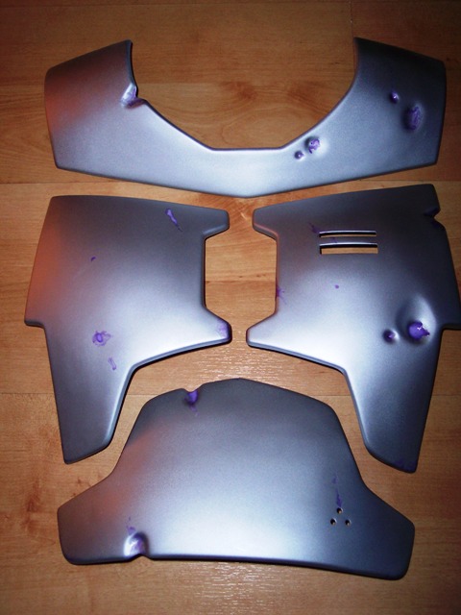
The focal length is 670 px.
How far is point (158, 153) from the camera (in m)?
0.59
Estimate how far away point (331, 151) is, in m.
0.59
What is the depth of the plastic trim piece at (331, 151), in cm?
61.5
